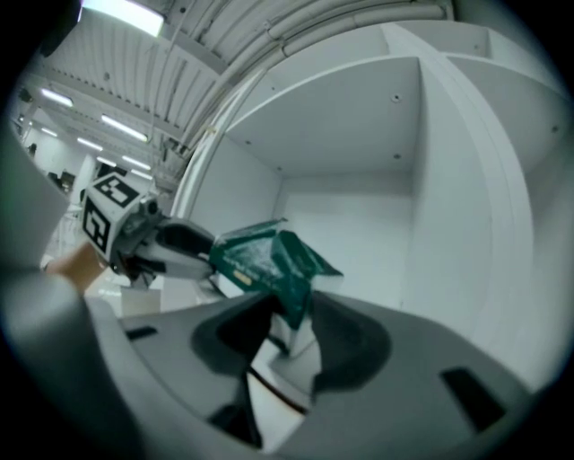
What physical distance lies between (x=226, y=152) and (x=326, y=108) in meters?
0.25

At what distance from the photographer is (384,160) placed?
0.24 meters

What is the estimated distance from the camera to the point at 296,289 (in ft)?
0.33

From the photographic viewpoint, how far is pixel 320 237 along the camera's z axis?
0.33 metres

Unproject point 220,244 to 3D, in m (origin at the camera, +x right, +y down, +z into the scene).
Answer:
(-0.085, 0.023, 0.153)

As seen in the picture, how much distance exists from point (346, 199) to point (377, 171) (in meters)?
0.10

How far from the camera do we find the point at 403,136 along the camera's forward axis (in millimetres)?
161

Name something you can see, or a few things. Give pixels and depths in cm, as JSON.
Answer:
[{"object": "pack", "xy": [265, 261], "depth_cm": 11.9}]

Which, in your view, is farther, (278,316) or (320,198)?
(320,198)

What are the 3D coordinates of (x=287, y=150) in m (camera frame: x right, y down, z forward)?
(-0.006, -0.184, 0.306)

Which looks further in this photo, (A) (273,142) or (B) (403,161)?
(A) (273,142)

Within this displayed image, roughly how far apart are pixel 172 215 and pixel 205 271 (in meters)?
0.41

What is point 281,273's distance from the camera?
0.353 feet

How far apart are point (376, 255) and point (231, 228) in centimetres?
35.0

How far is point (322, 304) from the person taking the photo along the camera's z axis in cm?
8.4

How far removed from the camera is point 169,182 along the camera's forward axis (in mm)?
2327

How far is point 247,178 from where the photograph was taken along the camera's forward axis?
0.36 meters

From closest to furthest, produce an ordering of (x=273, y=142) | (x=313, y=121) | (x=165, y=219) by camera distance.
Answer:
(x=165, y=219) → (x=313, y=121) → (x=273, y=142)
